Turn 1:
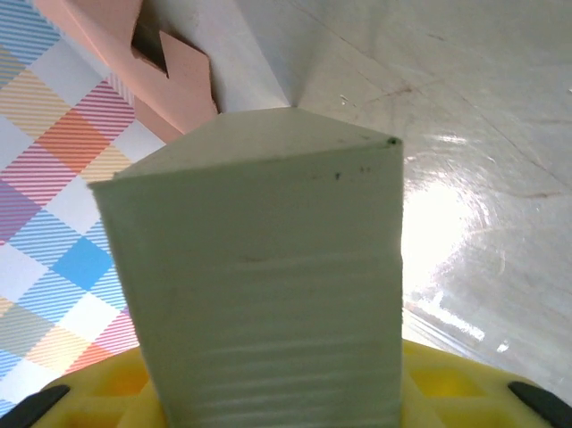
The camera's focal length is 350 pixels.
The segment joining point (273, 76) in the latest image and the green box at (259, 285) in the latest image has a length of 0.14m.
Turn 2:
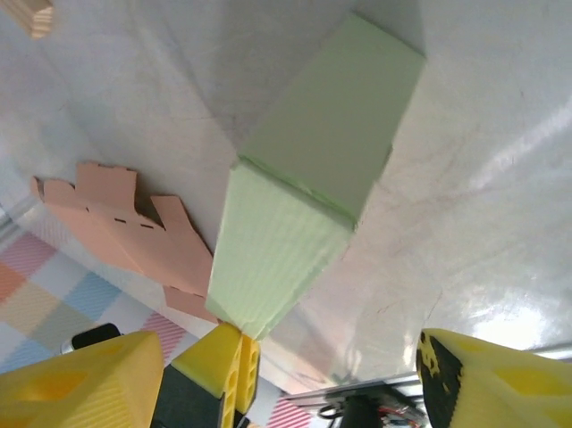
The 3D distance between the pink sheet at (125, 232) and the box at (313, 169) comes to 0.40m.
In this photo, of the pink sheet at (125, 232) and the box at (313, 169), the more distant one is the pink sheet.
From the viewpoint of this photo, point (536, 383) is 0.07m away.
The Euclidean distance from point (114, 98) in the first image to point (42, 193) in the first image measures 0.22m.
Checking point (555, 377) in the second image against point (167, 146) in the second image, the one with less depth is point (555, 377) in the second image.
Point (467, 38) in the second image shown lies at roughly 0.14m from the camera.
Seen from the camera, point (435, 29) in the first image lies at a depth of 0.09m.
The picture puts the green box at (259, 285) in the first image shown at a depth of 0.05m.
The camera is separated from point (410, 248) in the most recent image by 0.25m.
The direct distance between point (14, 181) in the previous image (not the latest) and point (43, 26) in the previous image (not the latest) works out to 0.27m.
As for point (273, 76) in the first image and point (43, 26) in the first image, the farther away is point (43, 26) in the first image.
